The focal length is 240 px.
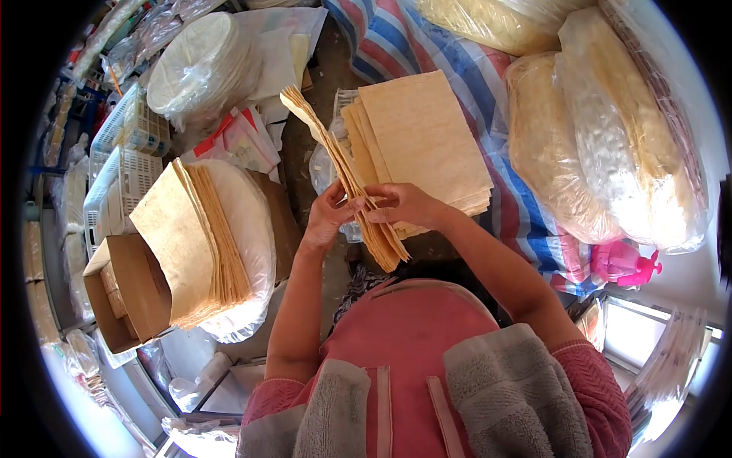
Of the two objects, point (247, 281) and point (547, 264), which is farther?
point (547, 264)

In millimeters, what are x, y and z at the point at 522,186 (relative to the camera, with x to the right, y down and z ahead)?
(469, -153, 662)

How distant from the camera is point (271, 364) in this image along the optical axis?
28.7 centimetres

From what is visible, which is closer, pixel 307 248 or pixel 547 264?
pixel 307 248

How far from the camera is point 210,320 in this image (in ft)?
1.975

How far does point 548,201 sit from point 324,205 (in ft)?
1.886

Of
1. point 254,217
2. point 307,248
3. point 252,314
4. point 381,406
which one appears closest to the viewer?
point 381,406

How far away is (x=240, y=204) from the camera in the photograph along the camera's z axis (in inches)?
22.65

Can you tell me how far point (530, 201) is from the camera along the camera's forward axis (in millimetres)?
661

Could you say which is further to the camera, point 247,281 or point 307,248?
point 247,281

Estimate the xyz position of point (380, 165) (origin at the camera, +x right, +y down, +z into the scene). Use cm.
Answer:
(0.2, -18.9, 64.6)

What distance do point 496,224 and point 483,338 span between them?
81.9 cm

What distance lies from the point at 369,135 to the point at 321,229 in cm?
39.8

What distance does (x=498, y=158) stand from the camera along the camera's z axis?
69.4 centimetres

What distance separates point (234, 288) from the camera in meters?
0.534

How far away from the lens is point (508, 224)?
0.853 meters

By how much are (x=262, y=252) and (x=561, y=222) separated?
0.858 meters

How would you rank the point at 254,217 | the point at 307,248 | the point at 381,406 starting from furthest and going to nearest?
the point at 254,217 > the point at 307,248 > the point at 381,406

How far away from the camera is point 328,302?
1.459 metres

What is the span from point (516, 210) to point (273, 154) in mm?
1106

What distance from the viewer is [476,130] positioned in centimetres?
73.0

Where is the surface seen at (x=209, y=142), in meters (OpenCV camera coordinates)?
(-0.914, -0.483, 0.949)

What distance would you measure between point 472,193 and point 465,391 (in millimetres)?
590
